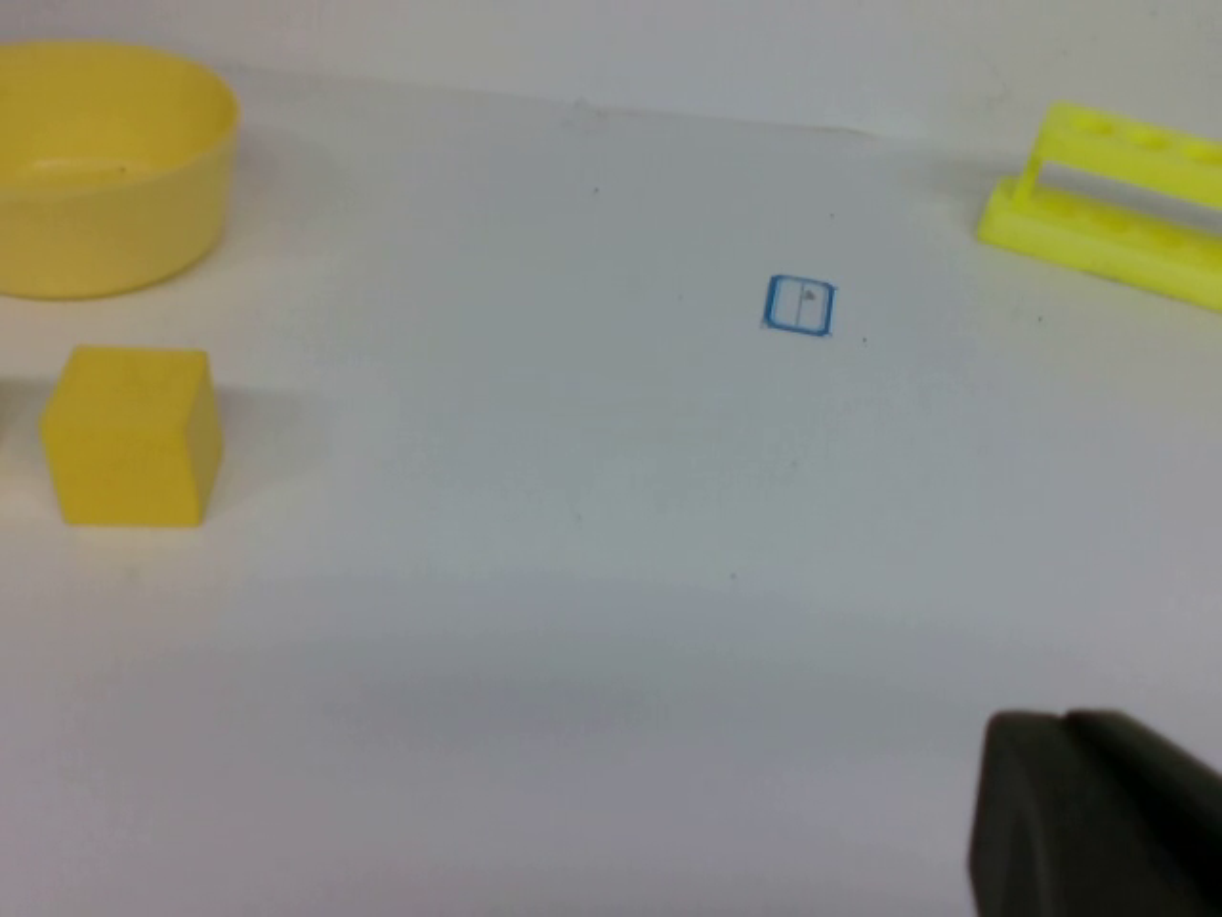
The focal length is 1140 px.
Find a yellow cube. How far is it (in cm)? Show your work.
Location: (130, 438)
Edge pixels: (42, 436), (222, 436)
Apparent size = 222 - 42 = 180 px
Actual size ~ 5.1 cm
Depth = focal length * actual size / apparent size = 1140 * 5.1 / 180 = 32.3 cm
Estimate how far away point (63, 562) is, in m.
0.315
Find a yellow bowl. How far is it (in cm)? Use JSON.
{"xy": [94, 191], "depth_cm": 37.1}
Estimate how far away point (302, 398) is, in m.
0.379
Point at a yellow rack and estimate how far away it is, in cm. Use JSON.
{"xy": [1117, 199], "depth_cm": 51.9}
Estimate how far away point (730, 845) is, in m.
0.275
